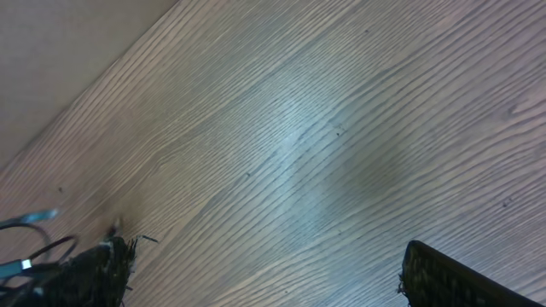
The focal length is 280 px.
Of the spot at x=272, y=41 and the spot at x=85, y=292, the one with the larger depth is the spot at x=272, y=41.
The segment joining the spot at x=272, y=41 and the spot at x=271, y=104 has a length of 0.083 m.
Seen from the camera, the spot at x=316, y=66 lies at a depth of 0.352 m.
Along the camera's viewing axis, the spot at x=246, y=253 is 0.380 m out.
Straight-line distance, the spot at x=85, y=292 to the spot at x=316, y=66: 0.334 m.
